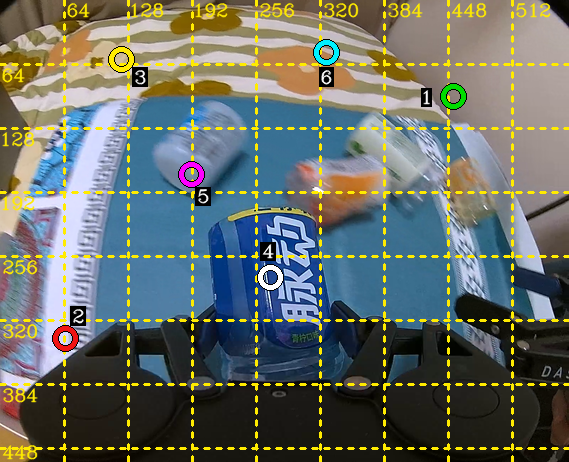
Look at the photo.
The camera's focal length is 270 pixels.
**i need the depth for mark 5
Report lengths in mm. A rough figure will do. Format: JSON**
{"answer_mm": 214}

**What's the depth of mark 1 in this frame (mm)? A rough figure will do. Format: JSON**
{"answer_mm": 766}

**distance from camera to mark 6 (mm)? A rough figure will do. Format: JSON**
{"answer_mm": 722}

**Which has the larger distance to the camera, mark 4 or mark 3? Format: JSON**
{"answer": "mark 3"}

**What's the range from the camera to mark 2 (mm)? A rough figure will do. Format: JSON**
{"answer_mm": 177}

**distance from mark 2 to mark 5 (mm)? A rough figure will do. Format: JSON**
{"answer_mm": 198}

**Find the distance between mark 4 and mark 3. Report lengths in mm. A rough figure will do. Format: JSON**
{"answer_mm": 937}

